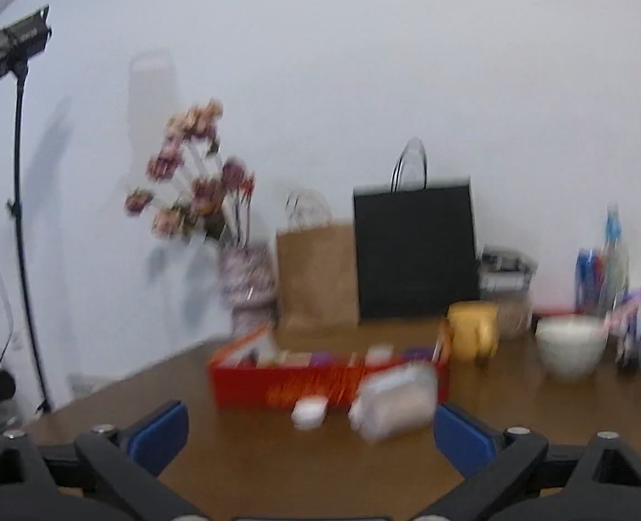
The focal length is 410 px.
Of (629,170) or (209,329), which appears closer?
(629,170)

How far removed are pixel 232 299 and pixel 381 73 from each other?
0.661 meters

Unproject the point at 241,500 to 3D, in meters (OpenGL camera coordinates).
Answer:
(-0.072, -0.215, -0.322)

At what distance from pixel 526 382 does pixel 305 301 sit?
553 mm

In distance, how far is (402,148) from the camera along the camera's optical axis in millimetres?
938

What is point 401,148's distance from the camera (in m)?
0.939

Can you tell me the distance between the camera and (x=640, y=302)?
0.482 m

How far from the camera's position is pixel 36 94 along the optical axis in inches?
53.38

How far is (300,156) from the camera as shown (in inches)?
40.05

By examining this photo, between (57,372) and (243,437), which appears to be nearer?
(243,437)

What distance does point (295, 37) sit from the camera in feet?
3.277

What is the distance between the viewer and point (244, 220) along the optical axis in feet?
3.505

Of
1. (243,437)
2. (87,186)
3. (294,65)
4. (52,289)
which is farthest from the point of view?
(52,289)

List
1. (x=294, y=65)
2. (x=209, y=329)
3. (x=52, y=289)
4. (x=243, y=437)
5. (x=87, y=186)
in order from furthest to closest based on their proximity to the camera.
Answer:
(x=52, y=289), (x=87, y=186), (x=209, y=329), (x=294, y=65), (x=243, y=437)

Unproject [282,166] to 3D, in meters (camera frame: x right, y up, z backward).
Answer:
(-0.097, 0.240, -1.034)

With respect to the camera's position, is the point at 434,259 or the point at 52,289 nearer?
the point at 434,259

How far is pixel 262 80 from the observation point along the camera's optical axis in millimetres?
1036

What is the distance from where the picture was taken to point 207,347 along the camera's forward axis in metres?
0.943

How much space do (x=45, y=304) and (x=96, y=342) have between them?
0.335 m

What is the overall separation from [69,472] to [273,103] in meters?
1.067

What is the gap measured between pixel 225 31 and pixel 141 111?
0.364 m

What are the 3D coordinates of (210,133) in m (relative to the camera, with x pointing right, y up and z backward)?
(-0.215, 0.257, -0.774)

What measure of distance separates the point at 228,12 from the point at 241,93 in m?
0.294
